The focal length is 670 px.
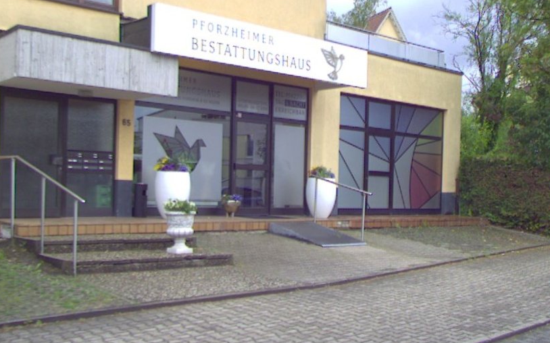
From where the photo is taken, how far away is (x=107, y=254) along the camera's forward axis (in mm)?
9054

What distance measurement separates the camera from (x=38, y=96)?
37.4 feet

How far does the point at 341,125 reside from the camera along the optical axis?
644 inches

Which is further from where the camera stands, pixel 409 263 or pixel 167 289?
pixel 409 263

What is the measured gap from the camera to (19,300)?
6.79 metres

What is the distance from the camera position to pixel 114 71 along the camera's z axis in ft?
35.5

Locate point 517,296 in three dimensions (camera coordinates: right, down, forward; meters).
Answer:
(3.08, 1.52, 8.46)

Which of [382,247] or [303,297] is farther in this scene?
[382,247]

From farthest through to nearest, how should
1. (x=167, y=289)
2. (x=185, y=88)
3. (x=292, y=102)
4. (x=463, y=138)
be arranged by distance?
(x=463, y=138)
(x=292, y=102)
(x=185, y=88)
(x=167, y=289)

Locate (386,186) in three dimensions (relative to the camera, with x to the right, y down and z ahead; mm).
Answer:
(2893, 381, 17361)

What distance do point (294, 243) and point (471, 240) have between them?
4671 millimetres

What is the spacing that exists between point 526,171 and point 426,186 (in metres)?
2.68

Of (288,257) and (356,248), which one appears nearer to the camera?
(288,257)

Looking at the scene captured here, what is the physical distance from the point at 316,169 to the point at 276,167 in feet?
3.15

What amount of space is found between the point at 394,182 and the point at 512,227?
325 cm

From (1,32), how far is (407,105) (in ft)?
35.5

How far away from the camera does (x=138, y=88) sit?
11092 mm

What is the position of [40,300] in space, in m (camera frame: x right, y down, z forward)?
(-2.45, 1.30, 6.97)

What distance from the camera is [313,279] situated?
8.81 meters

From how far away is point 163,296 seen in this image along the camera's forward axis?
727cm

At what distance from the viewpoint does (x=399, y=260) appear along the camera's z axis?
1103 centimetres

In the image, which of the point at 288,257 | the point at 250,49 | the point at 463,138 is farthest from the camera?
the point at 463,138

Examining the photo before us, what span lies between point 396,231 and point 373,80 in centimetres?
432
